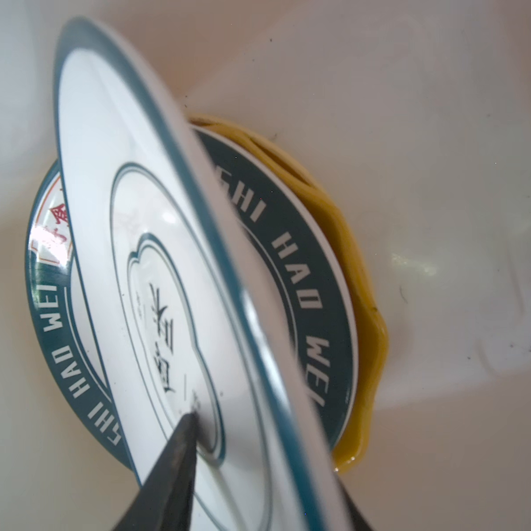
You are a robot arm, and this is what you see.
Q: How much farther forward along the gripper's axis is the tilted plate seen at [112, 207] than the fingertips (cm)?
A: about 4.6 cm
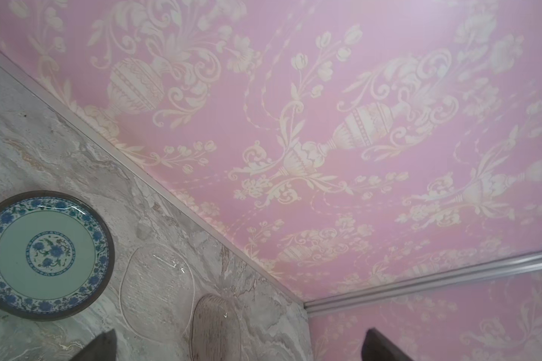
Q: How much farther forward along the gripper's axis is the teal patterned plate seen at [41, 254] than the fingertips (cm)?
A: about 18.6 cm
